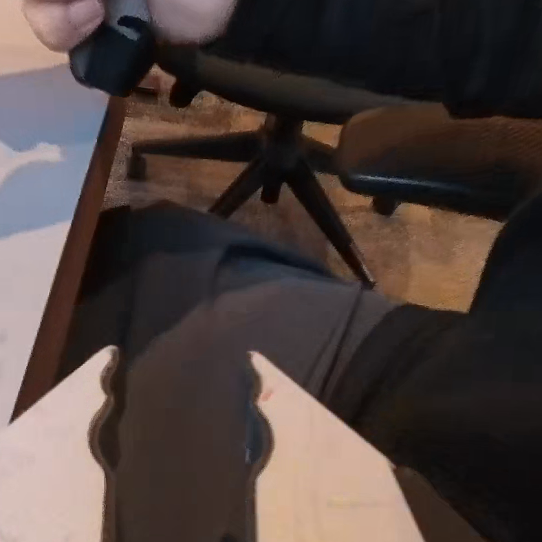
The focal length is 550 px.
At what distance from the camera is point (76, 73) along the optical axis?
0.243 m

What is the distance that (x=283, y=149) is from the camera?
1.143 m

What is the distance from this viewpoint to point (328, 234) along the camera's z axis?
120.0cm

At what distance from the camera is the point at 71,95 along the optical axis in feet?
0.872

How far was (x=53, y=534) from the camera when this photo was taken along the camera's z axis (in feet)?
0.229

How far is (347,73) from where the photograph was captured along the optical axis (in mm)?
302

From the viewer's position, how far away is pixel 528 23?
30.1cm
